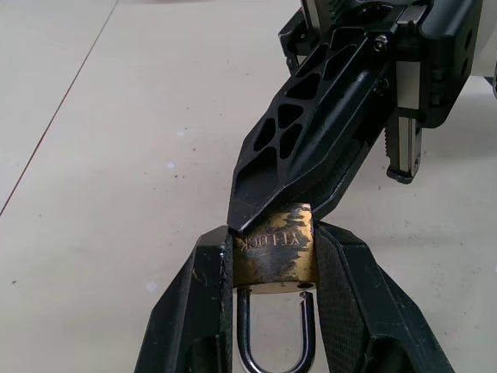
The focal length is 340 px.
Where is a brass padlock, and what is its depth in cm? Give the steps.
Position in the image: (275, 262)
Endpoints: (269, 216), (276, 292)
Size in the image = √((276 − 269)² + (292 − 216)²) = 76 px
True size ≈ 2.1 cm
Depth = focal length × true size / size in the image = 340 × 2.1 / 76 = 9.4 cm
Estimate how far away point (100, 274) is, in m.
0.172
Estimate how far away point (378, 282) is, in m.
0.066
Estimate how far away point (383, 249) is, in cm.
18.0
